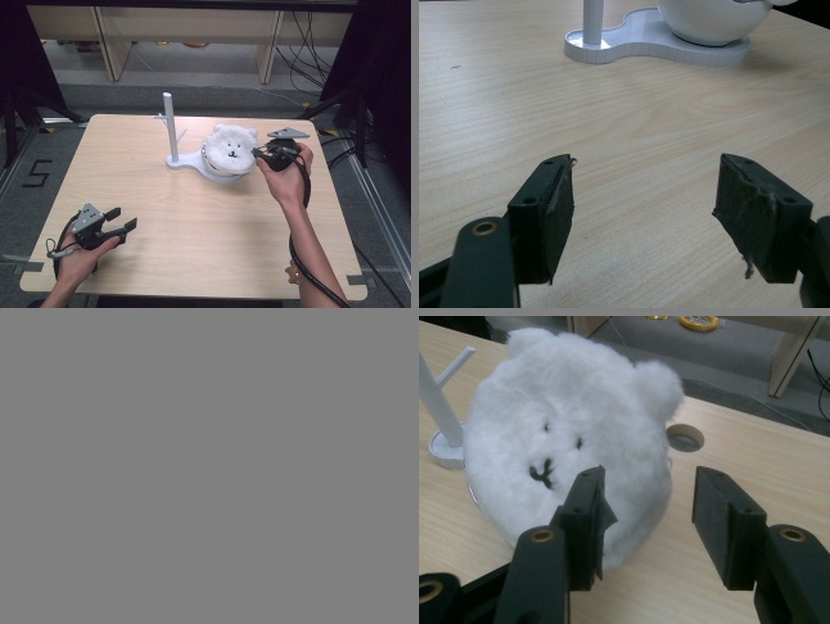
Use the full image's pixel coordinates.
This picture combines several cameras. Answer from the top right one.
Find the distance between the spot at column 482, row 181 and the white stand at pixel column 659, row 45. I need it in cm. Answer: around 23.9 cm
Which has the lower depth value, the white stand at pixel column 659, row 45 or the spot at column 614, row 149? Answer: the spot at column 614, row 149
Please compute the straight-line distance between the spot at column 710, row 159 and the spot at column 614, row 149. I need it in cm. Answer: around 6.8 cm
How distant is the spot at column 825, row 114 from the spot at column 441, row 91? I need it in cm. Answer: around 34.6 cm
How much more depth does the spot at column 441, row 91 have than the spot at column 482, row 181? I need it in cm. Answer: around 5.9 cm
